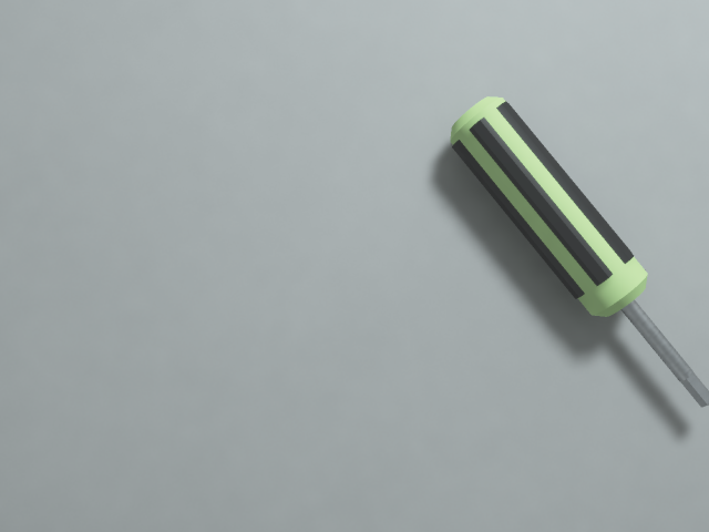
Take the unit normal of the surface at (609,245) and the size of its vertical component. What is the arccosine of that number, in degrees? 6
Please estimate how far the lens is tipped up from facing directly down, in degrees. 8
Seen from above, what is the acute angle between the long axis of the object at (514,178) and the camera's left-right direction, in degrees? 52
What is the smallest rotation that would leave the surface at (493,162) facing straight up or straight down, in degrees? 54
